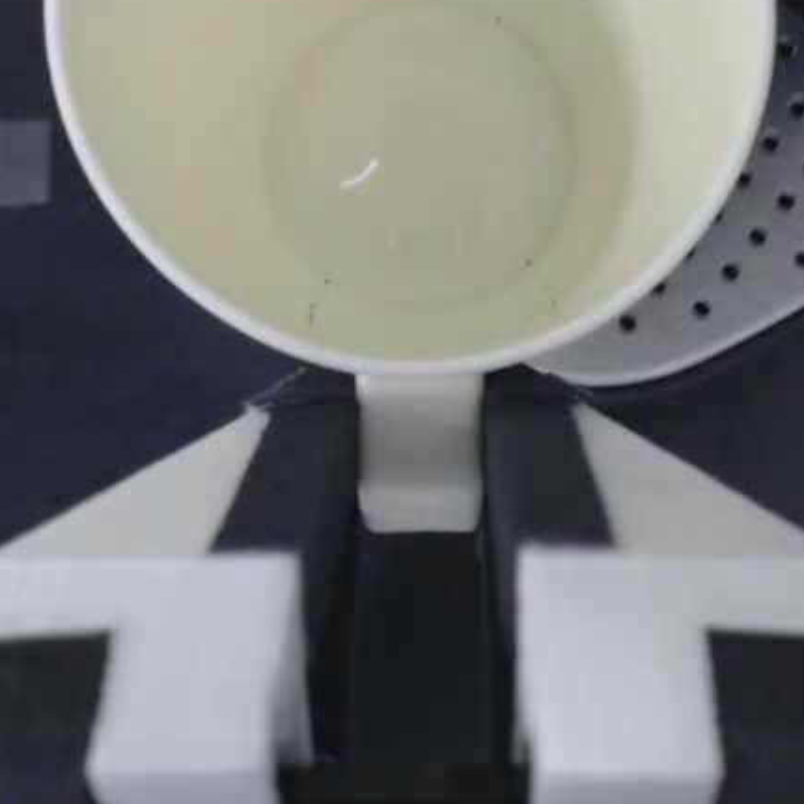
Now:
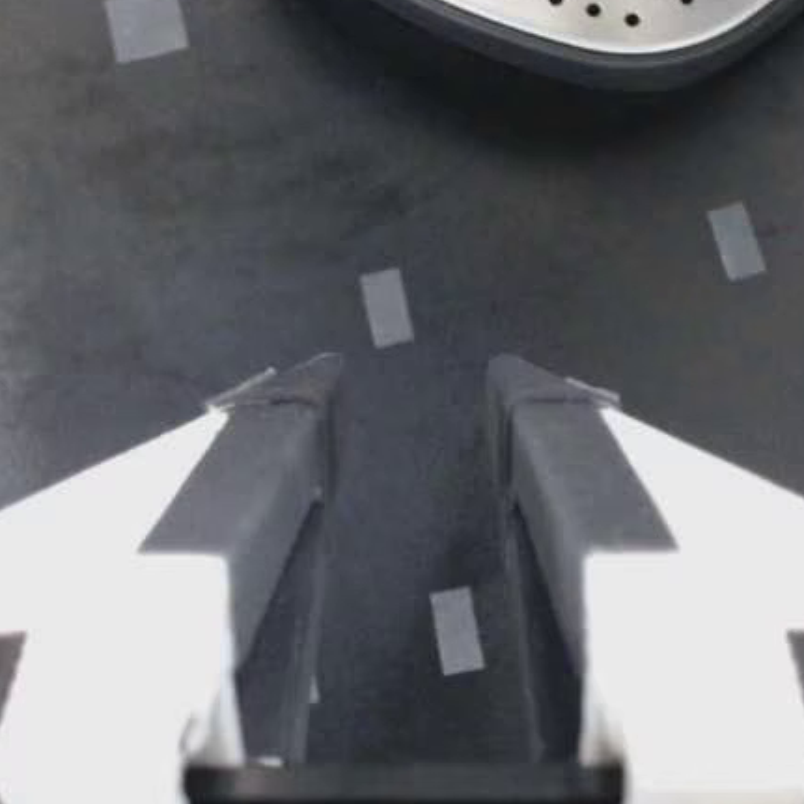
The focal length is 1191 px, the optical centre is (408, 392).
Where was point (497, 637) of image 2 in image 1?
out of view
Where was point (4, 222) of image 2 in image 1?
out of view
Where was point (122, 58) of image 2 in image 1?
out of view
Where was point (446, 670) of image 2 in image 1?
out of view
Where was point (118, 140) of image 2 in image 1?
out of view
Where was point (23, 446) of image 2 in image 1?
out of view
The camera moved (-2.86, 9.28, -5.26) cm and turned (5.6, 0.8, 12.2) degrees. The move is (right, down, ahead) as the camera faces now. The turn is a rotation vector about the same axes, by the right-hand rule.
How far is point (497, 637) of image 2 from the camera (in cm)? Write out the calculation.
Same point in image 1: out of view, so can't triangulate
Estimated depth ≈ 27.8 cm
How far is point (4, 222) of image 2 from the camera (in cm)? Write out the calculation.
Same point in image 1: out of view, so can't triangulate
Estimated depth ≈ 29.9 cm
